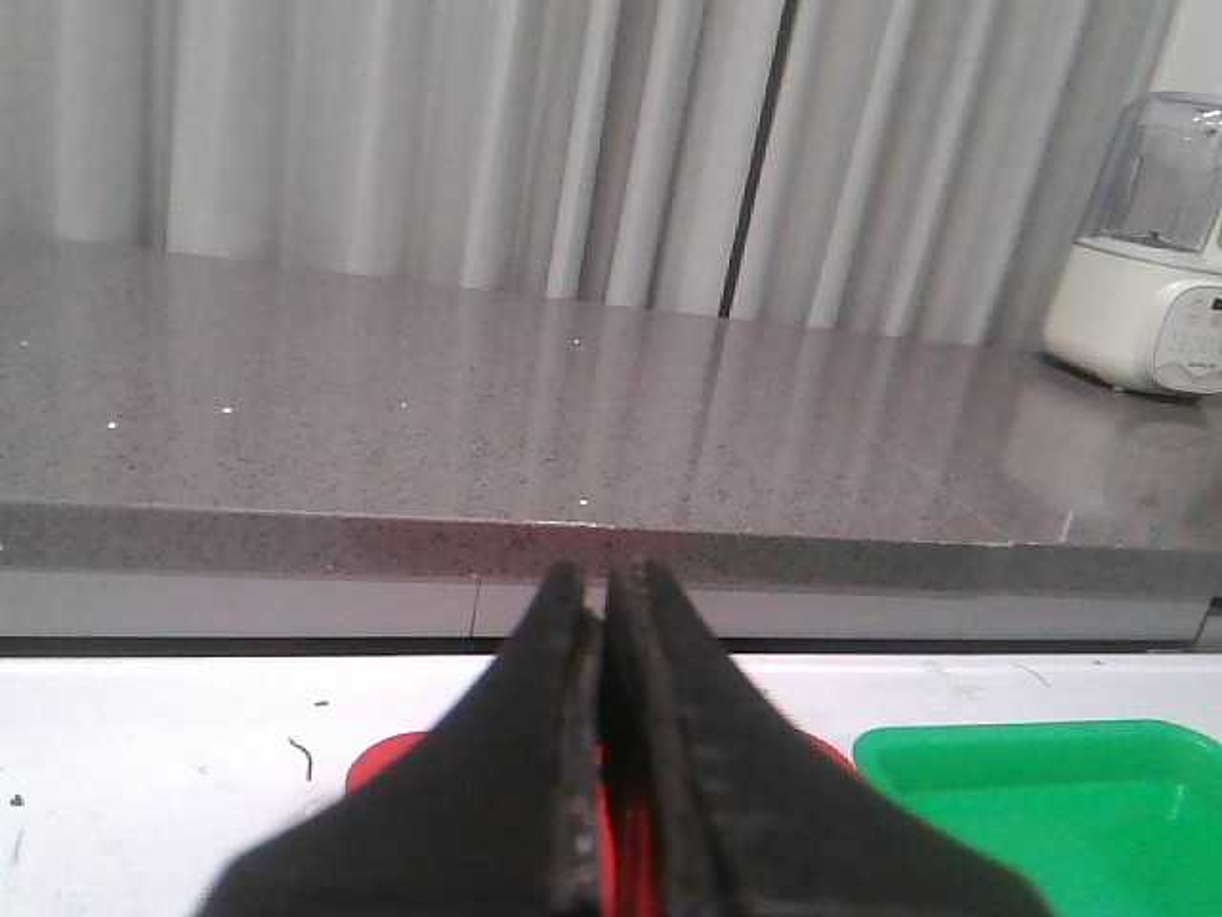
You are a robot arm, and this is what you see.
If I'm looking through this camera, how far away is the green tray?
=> 0.543 m
